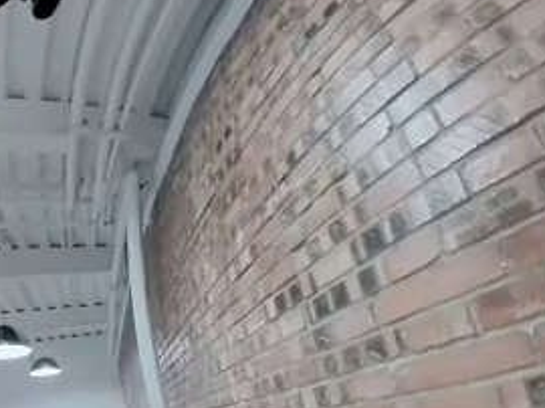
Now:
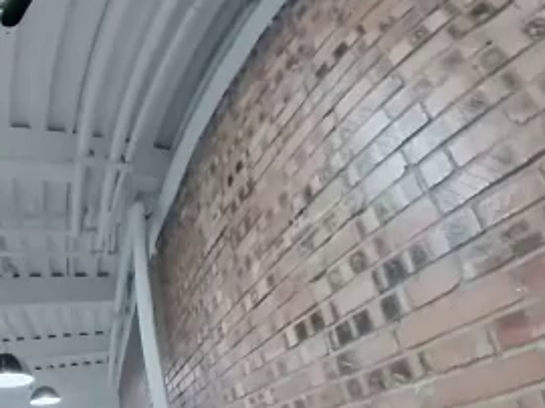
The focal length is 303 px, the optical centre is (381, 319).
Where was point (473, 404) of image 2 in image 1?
[449, 389]
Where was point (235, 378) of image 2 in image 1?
[219, 350]
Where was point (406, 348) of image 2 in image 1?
[383, 324]
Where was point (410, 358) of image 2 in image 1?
[386, 335]
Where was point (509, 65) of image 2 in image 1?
[505, 19]
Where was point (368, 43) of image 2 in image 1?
[359, 0]
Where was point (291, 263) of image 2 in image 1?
[273, 232]
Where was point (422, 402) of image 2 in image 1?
[397, 383]
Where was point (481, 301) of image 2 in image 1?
[462, 276]
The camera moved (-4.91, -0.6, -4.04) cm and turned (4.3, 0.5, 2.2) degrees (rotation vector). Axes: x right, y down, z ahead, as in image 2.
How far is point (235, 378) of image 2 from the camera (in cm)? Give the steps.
Match in image 1: (219, 350)
Lens distortion: too large to triangulate
Depth by eye ≈ 105.9 cm
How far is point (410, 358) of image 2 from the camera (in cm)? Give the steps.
Match in image 1: (386, 335)
Lens distortion: small
Corrected for the turn = (386, 335) rotated by (-4.3, -0.5, -2.2) degrees = (384, 358)
Parallax in x = 384 - 410 = -26 px
Pixels from centre = 384 - 381 = 3 px
Depth = (focal length * move right - pixels from centre * move ahead) / parallax = (303 * (-4.91) - 3 * (-4.04)) / (-26) = (-1487.73 - (-12.12)) / (-26) = -1475.61 / (-26) = 56.8 cm
